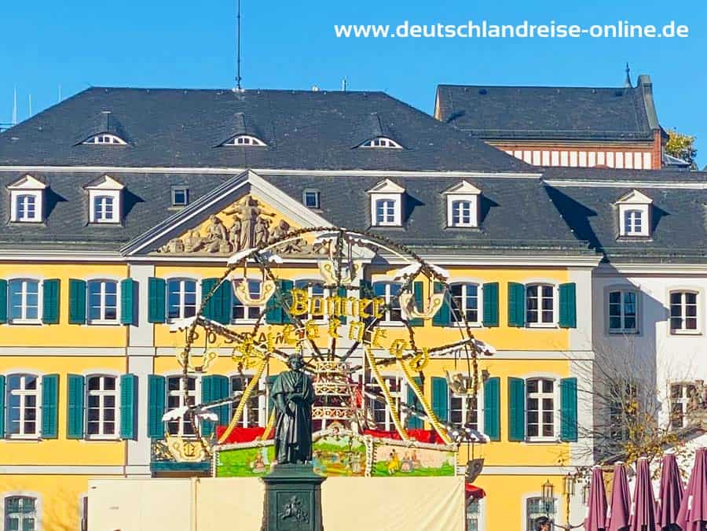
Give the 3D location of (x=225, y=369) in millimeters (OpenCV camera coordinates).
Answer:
(-3588, 2915, 59688)

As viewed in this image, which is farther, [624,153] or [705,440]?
[624,153]

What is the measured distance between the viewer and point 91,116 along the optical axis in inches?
2510

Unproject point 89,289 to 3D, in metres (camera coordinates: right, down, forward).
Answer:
(-7.40, 0.66, 59.44)

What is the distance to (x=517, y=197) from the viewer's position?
6184 centimetres

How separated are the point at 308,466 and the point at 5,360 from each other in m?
26.7

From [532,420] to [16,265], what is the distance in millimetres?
15132

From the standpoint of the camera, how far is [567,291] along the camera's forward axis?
60094mm

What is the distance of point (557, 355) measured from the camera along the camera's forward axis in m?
60.2

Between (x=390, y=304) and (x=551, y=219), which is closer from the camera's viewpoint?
(x=390, y=304)

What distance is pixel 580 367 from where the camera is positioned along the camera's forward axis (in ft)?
197

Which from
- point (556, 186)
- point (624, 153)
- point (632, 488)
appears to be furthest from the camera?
point (624, 153)

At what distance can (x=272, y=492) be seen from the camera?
33344 millimetres

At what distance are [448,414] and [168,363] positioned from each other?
8.01 meters

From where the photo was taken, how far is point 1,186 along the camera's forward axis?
198 feet

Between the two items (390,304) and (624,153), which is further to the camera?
(624,153)

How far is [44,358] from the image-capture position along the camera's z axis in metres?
59.0

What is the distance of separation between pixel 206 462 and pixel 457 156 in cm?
1705

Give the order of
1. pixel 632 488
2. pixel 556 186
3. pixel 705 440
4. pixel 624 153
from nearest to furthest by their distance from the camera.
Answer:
pixel 632 488, pixel 705 440, pixel 556 186, pixel 624 153

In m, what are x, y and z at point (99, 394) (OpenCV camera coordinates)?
(-7.09, 3.59, 59.22)

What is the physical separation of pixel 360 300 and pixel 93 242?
15.2 meters

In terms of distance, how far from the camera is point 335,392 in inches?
1806

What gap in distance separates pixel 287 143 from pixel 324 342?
21.8 ft
